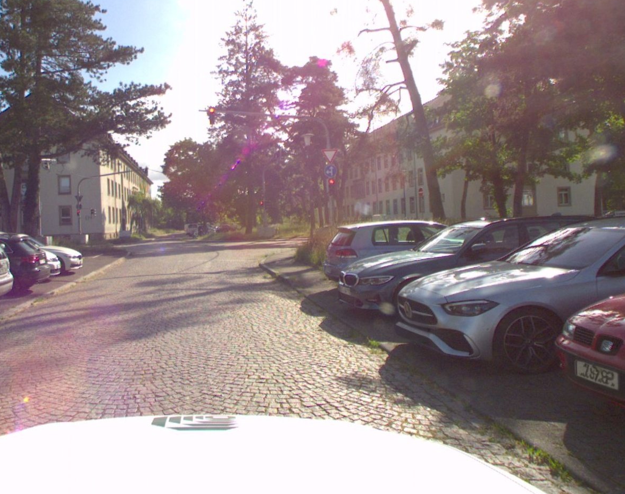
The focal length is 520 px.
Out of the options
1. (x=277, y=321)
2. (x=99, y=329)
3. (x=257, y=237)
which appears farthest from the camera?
(x=257, y=237)

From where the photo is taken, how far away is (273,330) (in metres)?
7.59

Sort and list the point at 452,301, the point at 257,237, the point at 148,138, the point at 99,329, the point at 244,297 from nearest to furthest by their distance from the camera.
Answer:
the point at 452,301, the point at 99,329, the point at 244,297, the point at 148,138, the point at 257,237

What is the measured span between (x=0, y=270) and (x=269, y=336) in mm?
6014

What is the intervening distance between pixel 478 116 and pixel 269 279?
25577 mm

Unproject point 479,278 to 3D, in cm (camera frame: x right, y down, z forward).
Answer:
(169, 32, 623)

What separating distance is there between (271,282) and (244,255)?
1169 cm

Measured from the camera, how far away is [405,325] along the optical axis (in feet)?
21.4

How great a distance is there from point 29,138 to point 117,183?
134 ft

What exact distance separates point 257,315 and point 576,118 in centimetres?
2252

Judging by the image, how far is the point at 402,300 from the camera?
21.8 feet

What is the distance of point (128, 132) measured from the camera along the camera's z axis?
85.5 feet

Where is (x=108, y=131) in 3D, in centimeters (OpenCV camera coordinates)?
(-1092, -607, 2565)

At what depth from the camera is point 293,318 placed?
8792 millimetres

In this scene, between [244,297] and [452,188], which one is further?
[452,188]

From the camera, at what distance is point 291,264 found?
59.5 feet

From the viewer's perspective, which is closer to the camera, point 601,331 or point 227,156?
point 601,331

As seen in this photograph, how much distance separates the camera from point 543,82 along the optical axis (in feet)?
40.2

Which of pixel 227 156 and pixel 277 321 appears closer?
pixel 277 321

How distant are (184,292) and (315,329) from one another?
4.82 metres

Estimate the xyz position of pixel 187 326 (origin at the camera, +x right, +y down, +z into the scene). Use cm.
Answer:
(-195, 120, 773)

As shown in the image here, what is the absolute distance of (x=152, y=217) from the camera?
250 feet

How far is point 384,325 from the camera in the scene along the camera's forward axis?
27.1 feet
